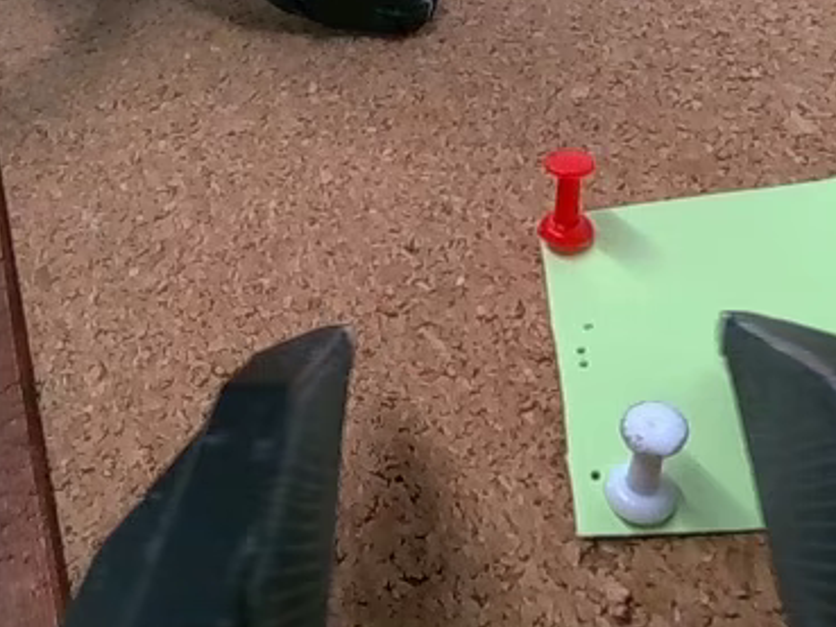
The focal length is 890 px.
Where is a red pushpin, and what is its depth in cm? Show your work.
Position in the image: (567, 232)
Opposite edges: (566, 150), (566, 254)
Size in the image = 254 − 150 = 104 px
Physical size ≈ 1.5 cm
Distance = focal length × physical size ÷ size in the image = 890 × 1.5 ÷ 104 = 12.8 cm
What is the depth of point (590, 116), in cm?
14.5
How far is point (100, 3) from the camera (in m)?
0.205
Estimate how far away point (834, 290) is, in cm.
11.3
